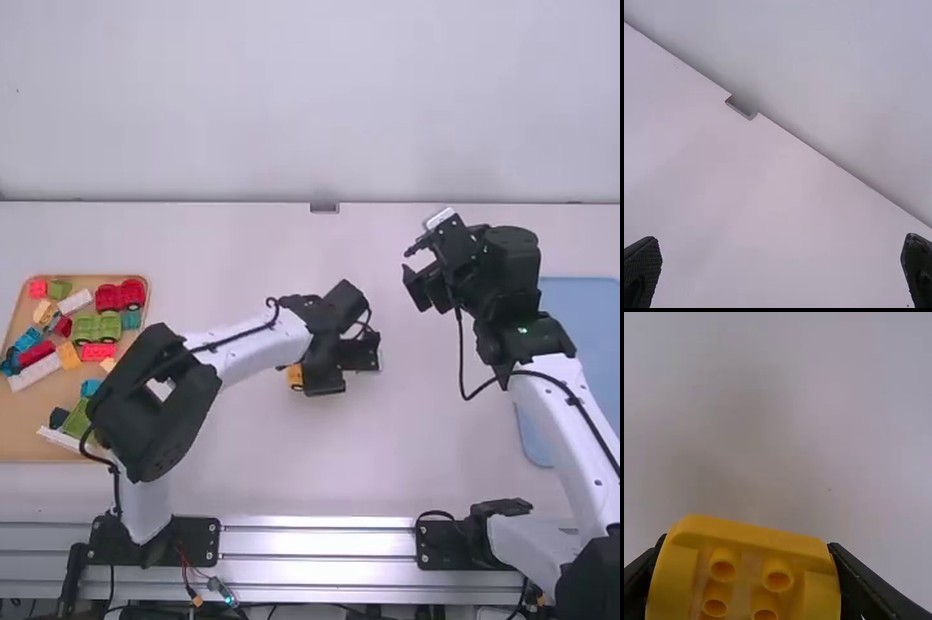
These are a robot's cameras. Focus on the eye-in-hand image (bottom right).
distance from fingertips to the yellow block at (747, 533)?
0.019 m
